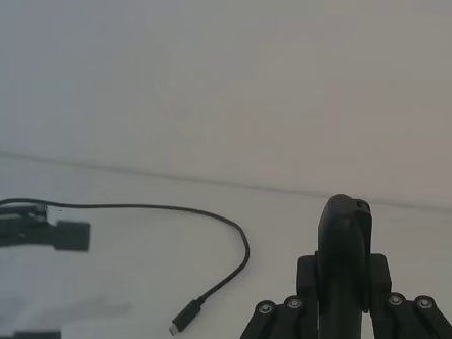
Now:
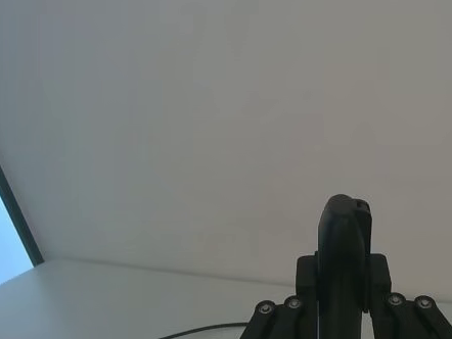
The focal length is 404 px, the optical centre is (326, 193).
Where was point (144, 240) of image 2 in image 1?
[69, 126]
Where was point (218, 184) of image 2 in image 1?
[162, 64]
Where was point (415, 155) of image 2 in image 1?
[372, 49]
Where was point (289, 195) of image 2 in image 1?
[240, 82]
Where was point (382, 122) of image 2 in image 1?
[345, 10]
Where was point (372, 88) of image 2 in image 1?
out of view
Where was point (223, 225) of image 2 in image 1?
[163, 112]
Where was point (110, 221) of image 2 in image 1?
[28, 101]
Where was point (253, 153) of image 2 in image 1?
[205, 32]
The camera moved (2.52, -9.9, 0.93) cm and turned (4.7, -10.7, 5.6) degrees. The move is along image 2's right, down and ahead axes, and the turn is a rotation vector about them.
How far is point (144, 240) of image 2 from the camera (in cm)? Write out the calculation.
Match in image 1: (69, 126)
Lens distortion: small
With the camera's turn undone = (69, 126) rotated by (-4.7, 10.7, -5.6) degrees = (163, 184)
Parallax in y = 184 − 240 = -56 px
Pixels from centre = 184 − 193 = -9 px
Depth = (focal length × move down − pixels from centre × move ahead) ÷ parallax = (404 × (-9.9) − (-9) × 0.93) ÷ (-56) = (-3999.6 − (-8.37)) ÷ (-56) = -3991.23 ÷ (-56) = 71.3 cm
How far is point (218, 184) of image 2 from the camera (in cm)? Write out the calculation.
Match in image 1: (162, 64)
Lens distortion: small
With the camera's turn undone = (162, 64) rotated by (-4.7, 10.7, -5.6) degrees = (238, 118)
Parallax in y = 118 − 184 = -66 px
Pixels from centre = 118 − 193 = -75 px
Depth = (focal length × move down − pixels from centre × move ahead) ÷ parallax = (404 × (-9.9) − (-75) × 0.93) ÷ (-66) = (-3999.6 − (-69.75)) ÷ (-66) = -3929.85 ÷ (-66) = 59.5 cm
